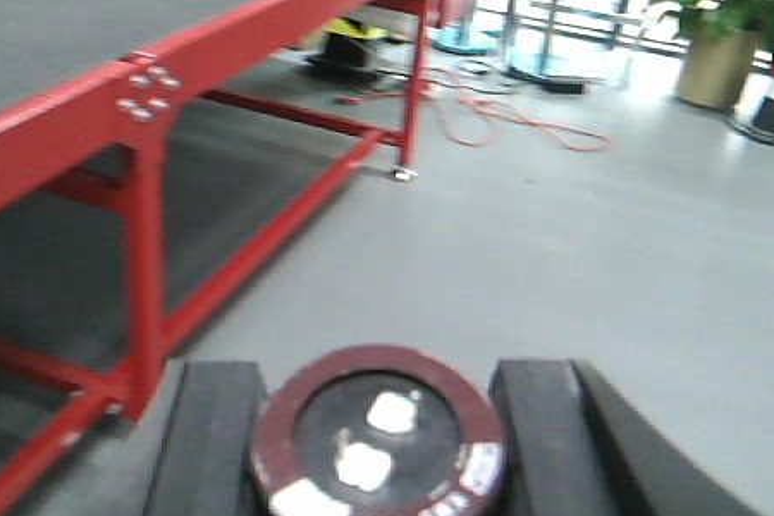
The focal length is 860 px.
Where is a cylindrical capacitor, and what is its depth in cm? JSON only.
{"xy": [379, 446], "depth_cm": 9.9}
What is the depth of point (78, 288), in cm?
193.9
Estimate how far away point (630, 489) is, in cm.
8.8
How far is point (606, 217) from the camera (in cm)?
241.6
